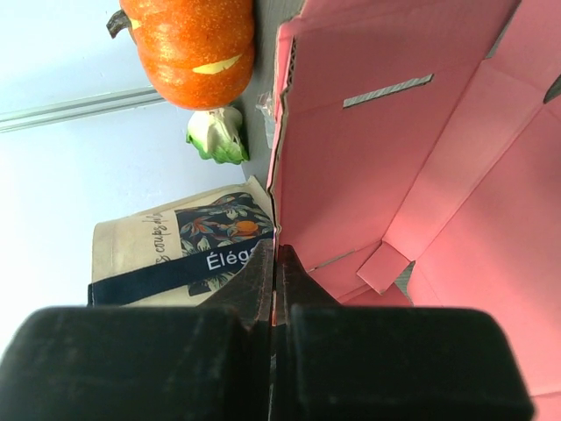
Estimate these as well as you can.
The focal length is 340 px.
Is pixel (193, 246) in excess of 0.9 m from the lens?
No.
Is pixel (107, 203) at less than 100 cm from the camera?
Yes.
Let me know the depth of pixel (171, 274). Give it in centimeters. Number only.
38.4
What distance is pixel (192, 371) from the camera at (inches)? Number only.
1.2
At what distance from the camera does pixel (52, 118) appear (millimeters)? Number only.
750
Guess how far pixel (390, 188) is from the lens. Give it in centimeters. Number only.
16.8
